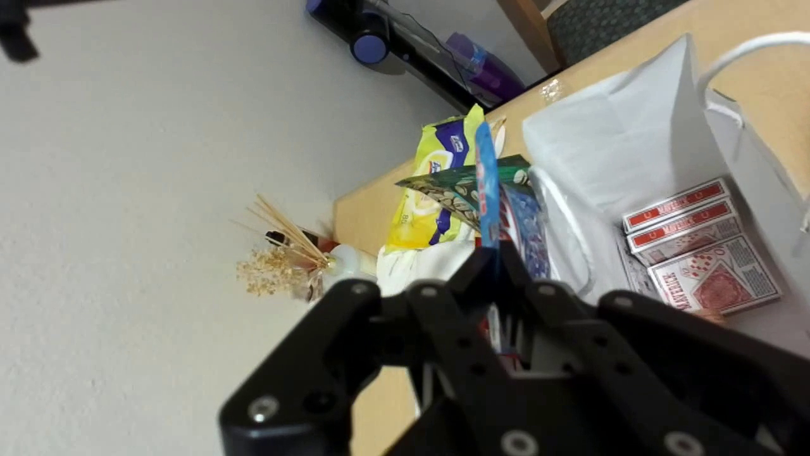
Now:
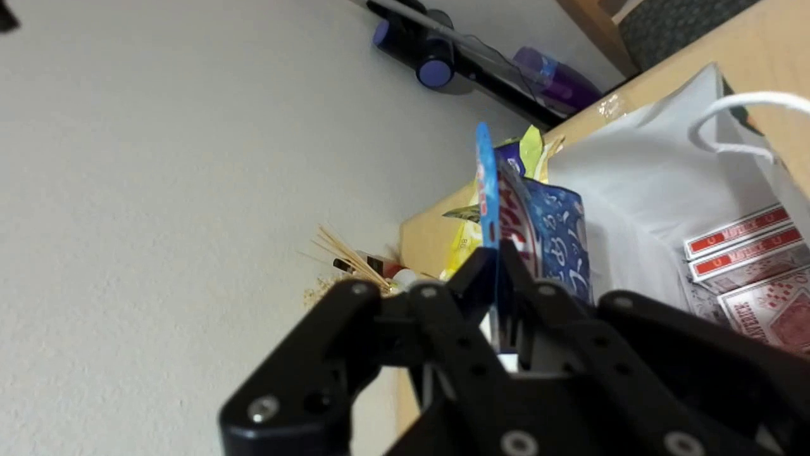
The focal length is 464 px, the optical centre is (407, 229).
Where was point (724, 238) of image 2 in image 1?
[659, 213]
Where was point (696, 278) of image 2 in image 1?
[633, 250]
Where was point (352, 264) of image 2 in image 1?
[289, 235]
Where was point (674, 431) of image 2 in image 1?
on the gripper
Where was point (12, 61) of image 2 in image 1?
out of view
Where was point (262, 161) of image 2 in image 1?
[188, 122]
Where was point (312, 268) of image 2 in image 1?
[247, 239]
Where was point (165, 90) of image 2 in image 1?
[72, 31]
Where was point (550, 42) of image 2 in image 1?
[481, 31]
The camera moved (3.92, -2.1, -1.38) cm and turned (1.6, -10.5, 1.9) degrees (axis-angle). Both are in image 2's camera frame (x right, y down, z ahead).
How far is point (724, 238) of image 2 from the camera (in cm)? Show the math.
Same point in image 1: (659, 213)
Lens distortion: small
With the camera's turn undone = (659, 213) rotated by (-1.6, 10.5, -1.9) degrees = (782, 214)
Shift in x = 782 - 724 = 58 px
Pixels from centre = 782 - 407 = 375 px
Depth = (focal length × move right - pixels from centre × move ahead) / shift = (464 × 3.92 - 375 × (-1.38)) / 58 = (1818.88 - (-517.5)) / 58 = 2336.38 / 58 = 40.3 cm
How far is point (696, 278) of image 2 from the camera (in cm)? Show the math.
Same point in image 1: (633, 250)
Lens distortion: small
With the camera's turn undone = (633, 250) rotated by (-1.6, 10.5, -1.9) degrees = (751, 256)
Shift in x = 751 - 696 = 55 px
Pixels from centre = 751 - 407 = 344 px
Depth = (focal length × move right - pixels from centre × move ahead) / shift = (464 × 3.92 - 344 × (-1.38)) / 55 = (1818.88 - (-474.72)) / 55 = 2293.6 / 55 = 41.7 cm
